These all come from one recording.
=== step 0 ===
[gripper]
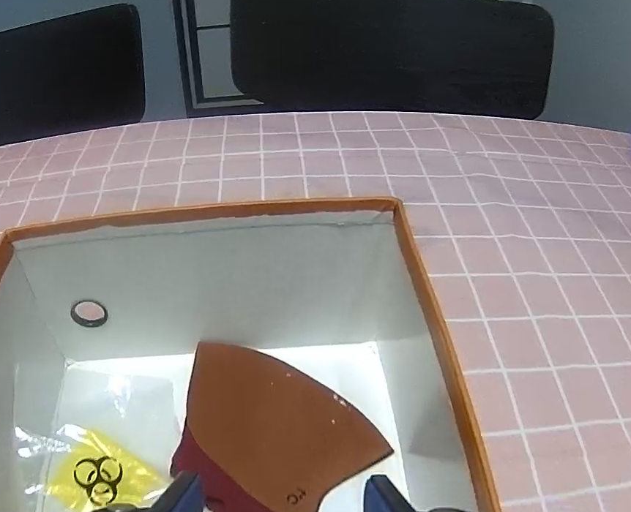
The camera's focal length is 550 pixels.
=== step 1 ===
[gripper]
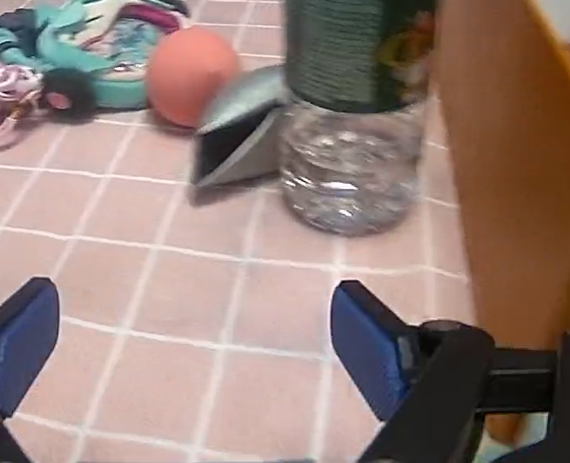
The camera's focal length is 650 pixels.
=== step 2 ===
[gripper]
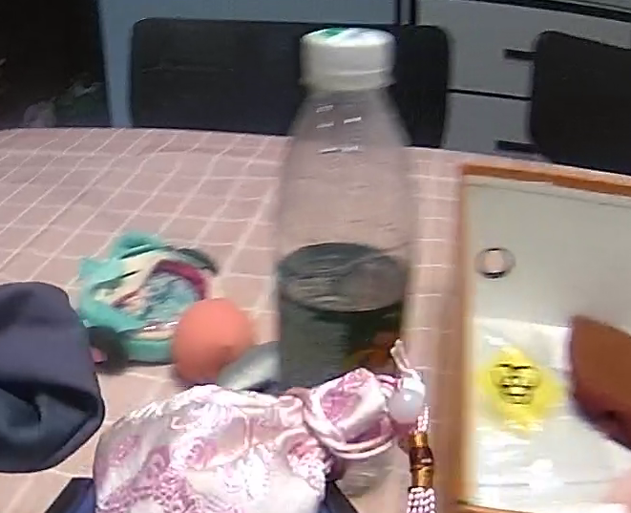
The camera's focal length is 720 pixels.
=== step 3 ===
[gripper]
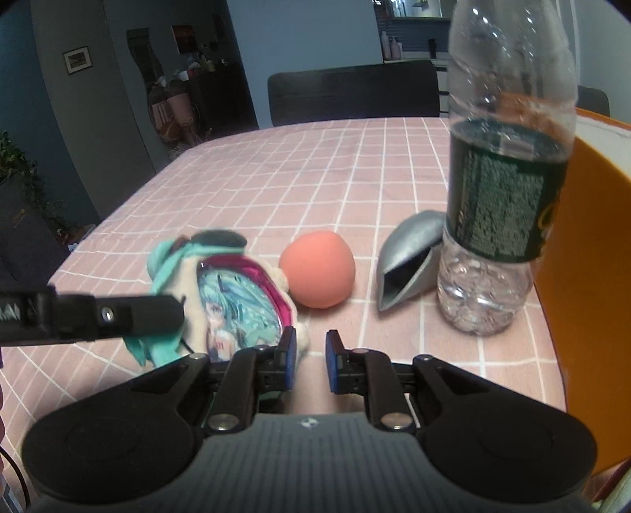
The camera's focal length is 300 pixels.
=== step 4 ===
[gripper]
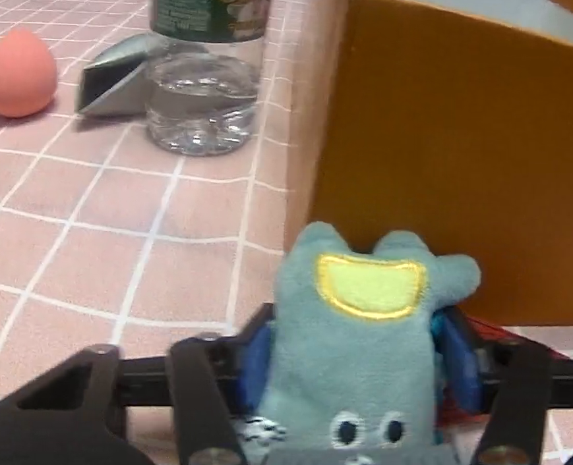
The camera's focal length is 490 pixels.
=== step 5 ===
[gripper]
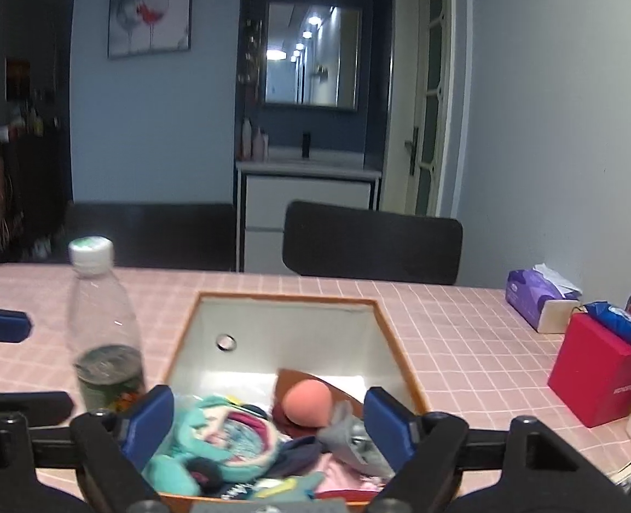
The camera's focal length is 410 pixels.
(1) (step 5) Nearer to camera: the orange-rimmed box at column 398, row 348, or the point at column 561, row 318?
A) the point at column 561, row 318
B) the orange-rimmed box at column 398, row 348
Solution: B) the orange-rimmed box at column 398, row 348
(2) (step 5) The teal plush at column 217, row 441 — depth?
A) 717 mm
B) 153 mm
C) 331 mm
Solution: C) 331 mm
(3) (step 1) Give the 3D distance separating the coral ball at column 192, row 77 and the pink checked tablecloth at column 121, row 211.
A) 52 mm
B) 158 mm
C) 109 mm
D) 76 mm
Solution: D) 76 mm
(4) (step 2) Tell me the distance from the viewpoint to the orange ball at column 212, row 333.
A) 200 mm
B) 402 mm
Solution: B) 402 mm
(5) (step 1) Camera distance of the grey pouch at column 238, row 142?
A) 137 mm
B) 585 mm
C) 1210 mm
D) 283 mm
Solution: D) 283 mm
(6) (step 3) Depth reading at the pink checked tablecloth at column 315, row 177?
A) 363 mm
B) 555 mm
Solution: A) 363 mm
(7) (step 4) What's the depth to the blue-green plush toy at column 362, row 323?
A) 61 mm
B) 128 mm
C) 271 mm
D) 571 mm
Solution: B) 128 mm
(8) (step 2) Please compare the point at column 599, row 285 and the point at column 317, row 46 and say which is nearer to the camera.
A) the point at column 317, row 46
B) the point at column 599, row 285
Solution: A) the point at column 317, row 46
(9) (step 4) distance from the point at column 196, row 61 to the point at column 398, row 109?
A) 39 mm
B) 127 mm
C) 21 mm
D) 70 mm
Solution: B) 127 mm
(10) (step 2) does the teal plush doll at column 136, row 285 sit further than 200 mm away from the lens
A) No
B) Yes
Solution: B) Yes
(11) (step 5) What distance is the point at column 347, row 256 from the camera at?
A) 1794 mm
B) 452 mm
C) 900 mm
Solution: C) 900 mm
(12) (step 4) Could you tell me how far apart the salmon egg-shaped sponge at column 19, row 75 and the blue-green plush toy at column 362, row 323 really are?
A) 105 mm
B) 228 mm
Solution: B) 228 mm
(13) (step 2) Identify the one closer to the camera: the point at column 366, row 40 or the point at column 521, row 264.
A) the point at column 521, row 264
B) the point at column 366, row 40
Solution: B) the point at column 366, row 40
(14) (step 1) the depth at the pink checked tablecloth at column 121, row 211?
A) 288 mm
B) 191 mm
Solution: A) 288 mm
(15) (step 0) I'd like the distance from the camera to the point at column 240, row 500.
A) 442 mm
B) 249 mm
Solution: B) 249 mm
